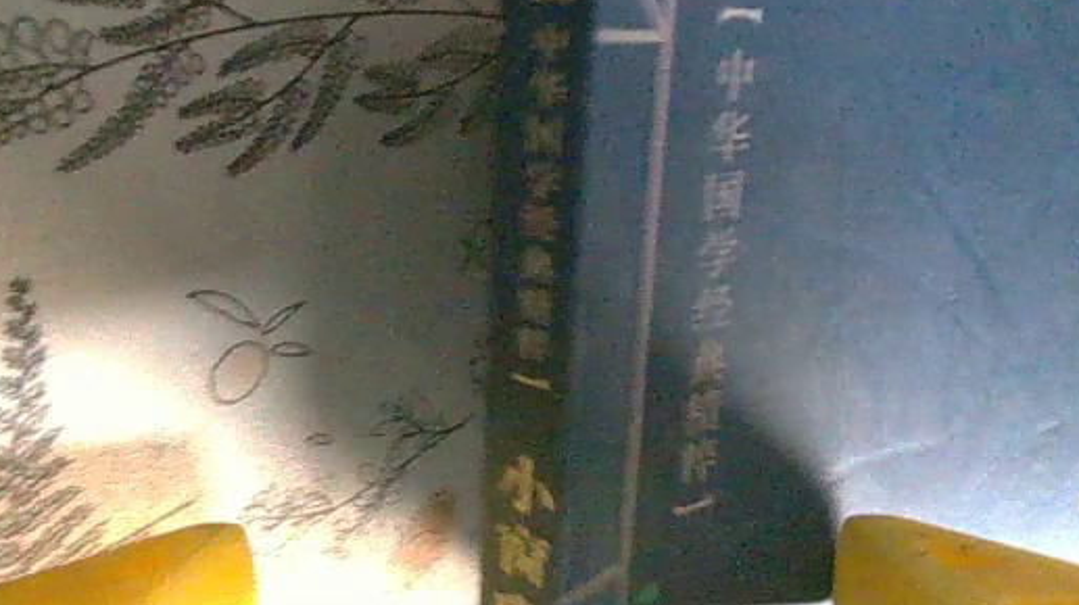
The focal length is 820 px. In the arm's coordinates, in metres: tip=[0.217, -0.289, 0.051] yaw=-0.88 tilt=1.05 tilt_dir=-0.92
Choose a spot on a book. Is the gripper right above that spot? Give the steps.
Book: at (854, 174)
Where the gripper would land: (293, 446)
Offset right in the picture ≈ 0.022 m
Offset up in the picture ≈ 0.043 m
Picture right, in the arm's axes = (cos(yaw), sin(yaw)) = (cos(-0.88), sin(-0.88)) = (0.637, -0.771)
Picture up, in the arm's axes = (-sin(yaw), cos(yaw)) = (0.771, 0.637)
Move = offset right × picture right + offset up × picture up = 0.022 × (0.637, -0.771) + 0.043 × (0.771, 0.637) = (0.047, 0.010) m
Target = tip + move = (0.217, -0.289) + (0.047, 0.010) = (0.264, -0.279) m
Length of the move = √(0.047² + 0.010²) = 0.048 m
Lined up (within 0.02 m)? 0.048 ≥ 0.02, so no
